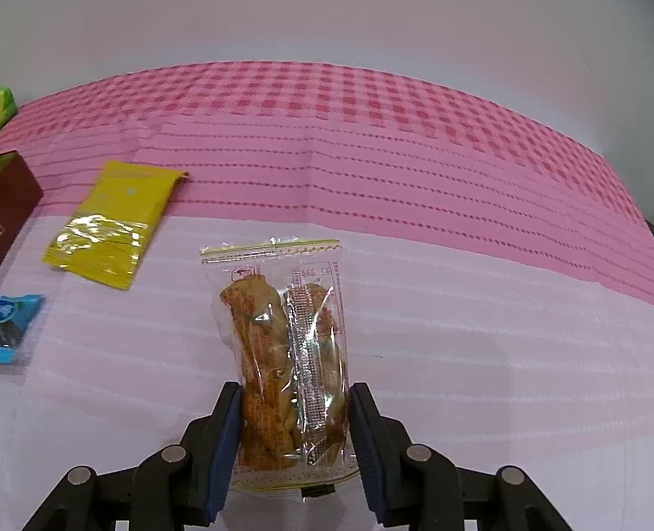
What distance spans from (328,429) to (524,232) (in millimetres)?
216

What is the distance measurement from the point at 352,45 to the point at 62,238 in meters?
0.379

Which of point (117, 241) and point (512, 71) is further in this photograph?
point (512, 71)

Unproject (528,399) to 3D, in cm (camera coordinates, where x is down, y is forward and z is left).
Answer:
(6.9, 14.7, -11.5)

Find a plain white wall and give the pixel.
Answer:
[297,12]

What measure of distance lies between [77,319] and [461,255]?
0.235 metres

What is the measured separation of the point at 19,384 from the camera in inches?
4.46

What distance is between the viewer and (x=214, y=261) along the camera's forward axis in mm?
123

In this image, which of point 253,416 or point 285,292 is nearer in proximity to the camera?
point 253,416

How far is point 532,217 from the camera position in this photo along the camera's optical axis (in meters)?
0.237

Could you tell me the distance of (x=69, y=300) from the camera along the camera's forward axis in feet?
0.488

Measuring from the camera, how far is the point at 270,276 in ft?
0.395

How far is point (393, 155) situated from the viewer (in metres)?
0.251

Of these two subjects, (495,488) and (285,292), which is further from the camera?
(285,292)

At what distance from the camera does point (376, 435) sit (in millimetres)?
79

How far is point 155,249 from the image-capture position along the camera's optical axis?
175 millimetres

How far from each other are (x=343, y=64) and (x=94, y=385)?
42.7 cm

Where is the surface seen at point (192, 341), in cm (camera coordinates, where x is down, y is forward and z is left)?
(3.6, 14.6, 6.5)
